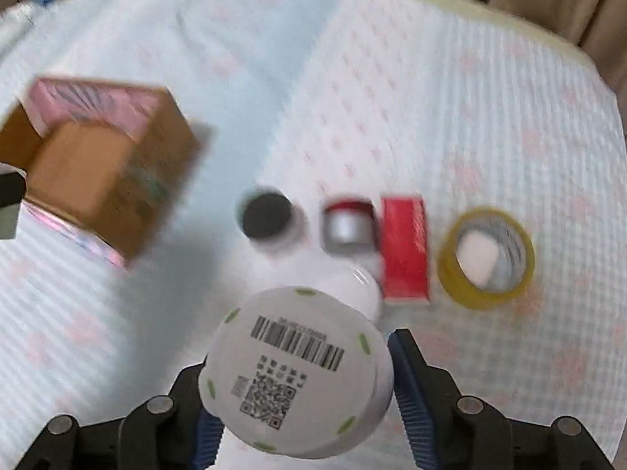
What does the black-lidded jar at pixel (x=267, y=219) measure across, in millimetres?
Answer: Roughly 62 millimetres.
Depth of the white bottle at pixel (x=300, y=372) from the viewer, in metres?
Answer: 0.075 metres or so.
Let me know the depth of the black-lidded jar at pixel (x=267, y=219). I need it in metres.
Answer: Looks like 0.322 metres.
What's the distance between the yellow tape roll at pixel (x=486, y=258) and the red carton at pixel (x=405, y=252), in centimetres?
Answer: ~9.0 centimetres
